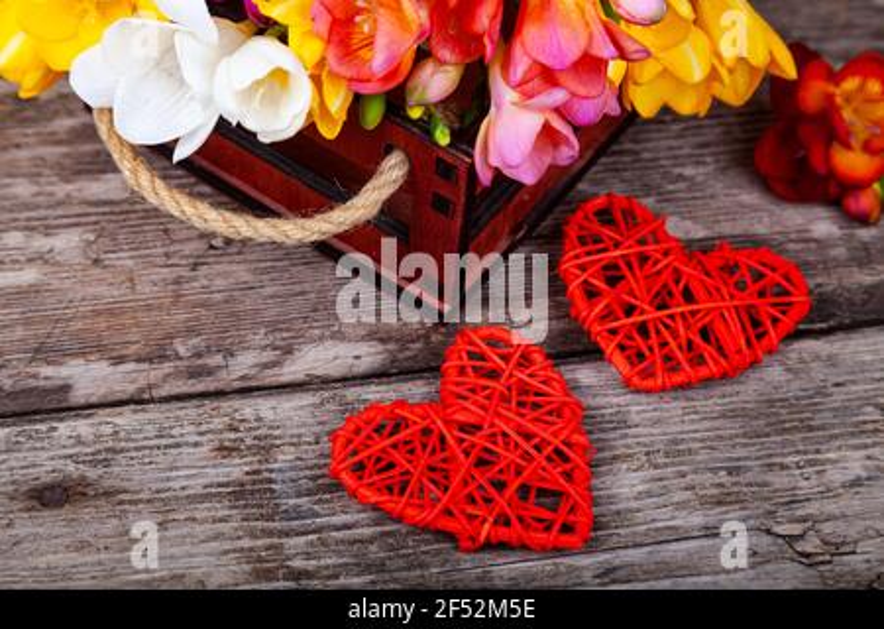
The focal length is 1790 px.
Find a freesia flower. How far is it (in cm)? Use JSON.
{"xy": [523, 132], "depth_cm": 54.7}
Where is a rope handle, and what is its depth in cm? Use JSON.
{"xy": [242, 221], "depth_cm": 58.6}
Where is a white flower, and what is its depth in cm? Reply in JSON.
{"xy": [264, 89], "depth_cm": 55.4}
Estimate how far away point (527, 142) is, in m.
0.548
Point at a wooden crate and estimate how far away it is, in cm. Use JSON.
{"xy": [413, 211], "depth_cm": 60.6}
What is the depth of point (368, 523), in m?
0.589
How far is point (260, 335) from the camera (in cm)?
63.9
